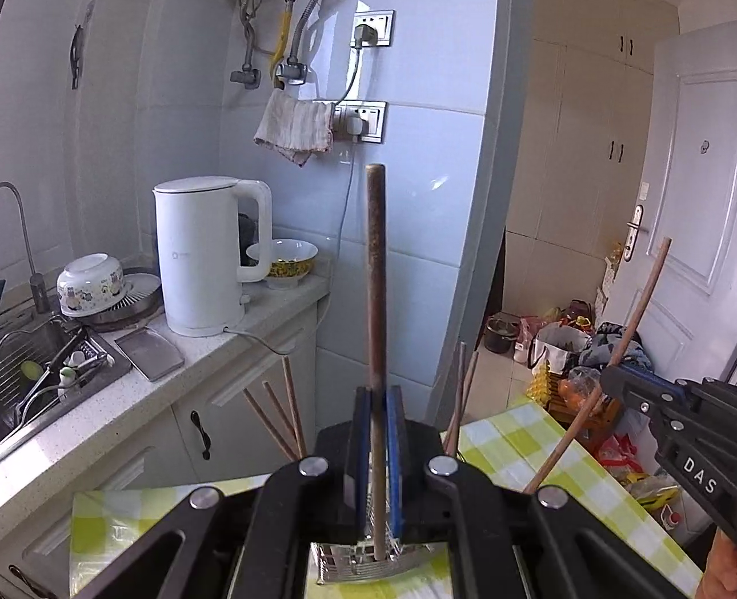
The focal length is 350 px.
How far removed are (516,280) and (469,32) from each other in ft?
6.912

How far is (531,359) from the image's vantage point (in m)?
1.805

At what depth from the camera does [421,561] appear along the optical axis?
0.315 m

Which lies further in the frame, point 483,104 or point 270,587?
point 483,104

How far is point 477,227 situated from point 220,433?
0.708 metres

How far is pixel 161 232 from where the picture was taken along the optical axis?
19.06 inches

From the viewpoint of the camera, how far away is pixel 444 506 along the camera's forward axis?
6.8cm

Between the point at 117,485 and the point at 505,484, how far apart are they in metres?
0.600

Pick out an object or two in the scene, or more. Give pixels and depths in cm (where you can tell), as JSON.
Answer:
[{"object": "metal tray", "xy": [149, 354], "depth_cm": 48.3}, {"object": "green-checked tablecloth", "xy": [523, 450], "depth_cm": 51.3}, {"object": "white door", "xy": [717, 180]}, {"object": "kitchen counter", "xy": [197, 358], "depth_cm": 50.1}, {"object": "metal utensil holder", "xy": [356, 559]}, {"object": "dark brown chopstick", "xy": [376, 278], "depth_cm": 11.0}]

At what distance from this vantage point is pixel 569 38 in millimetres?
1581

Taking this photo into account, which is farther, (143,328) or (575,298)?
(575,298)

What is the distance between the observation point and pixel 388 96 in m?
0.619

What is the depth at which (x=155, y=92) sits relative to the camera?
2.046 feet

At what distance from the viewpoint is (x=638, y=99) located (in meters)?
1.528

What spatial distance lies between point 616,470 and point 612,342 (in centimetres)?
55.8

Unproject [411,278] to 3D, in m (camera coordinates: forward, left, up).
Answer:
(0.743, -0.091, 0.046)

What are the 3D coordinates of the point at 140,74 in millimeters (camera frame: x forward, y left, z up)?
(570, 537, 531)

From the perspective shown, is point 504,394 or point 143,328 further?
point 504,394
